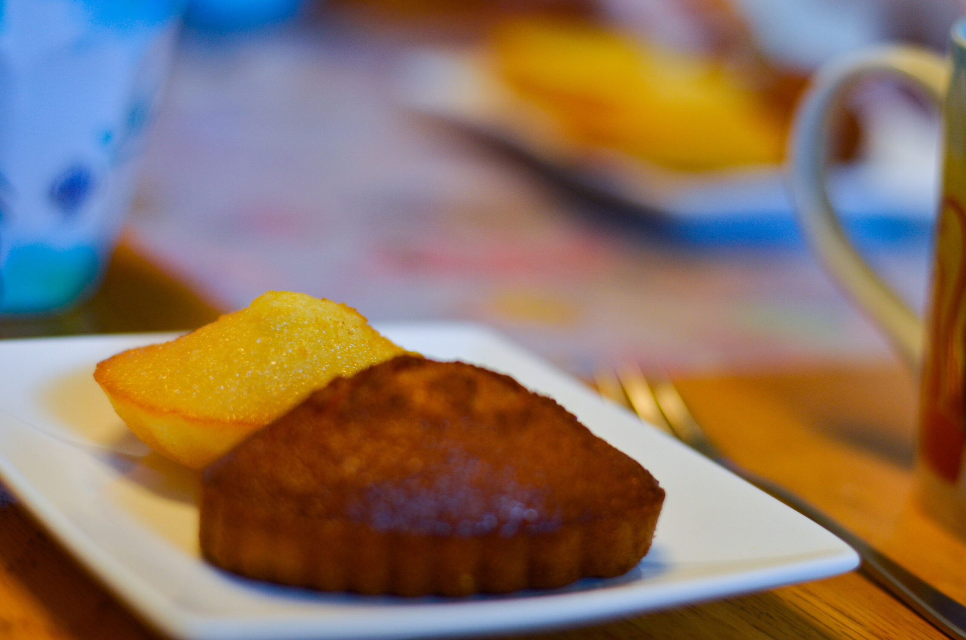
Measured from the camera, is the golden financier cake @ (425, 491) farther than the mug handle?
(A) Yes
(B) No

B

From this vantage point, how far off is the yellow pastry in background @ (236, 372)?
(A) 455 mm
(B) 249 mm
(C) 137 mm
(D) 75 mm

B

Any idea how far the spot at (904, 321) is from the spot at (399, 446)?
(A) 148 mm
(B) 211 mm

A

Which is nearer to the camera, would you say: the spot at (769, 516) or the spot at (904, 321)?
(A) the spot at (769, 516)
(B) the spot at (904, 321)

A

